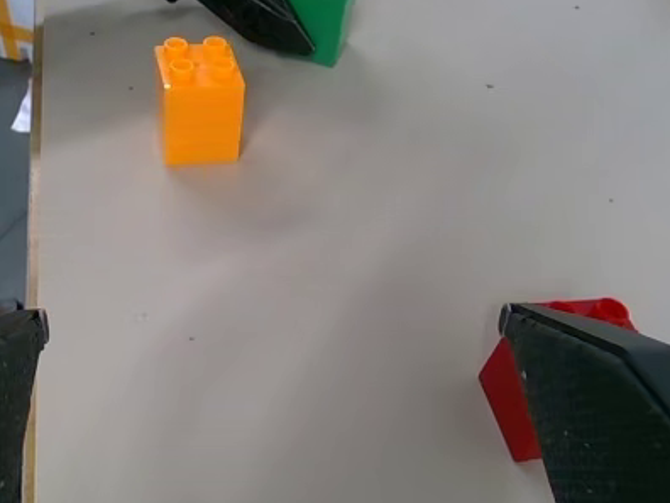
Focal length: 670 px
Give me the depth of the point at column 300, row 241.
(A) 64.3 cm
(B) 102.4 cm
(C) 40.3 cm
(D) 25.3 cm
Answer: (D) 25.3 cm
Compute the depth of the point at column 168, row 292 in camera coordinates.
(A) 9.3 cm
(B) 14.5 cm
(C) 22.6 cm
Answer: (C) 22.6 cm
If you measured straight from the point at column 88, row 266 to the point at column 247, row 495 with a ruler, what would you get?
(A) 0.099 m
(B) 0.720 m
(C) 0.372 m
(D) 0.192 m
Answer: (A) 0.099 m
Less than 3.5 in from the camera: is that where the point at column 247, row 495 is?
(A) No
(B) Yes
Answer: (A) No
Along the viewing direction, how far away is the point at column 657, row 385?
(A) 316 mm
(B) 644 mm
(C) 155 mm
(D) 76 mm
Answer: (D) 76 mm
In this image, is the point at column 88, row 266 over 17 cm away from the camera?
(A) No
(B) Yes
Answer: (B) Yes
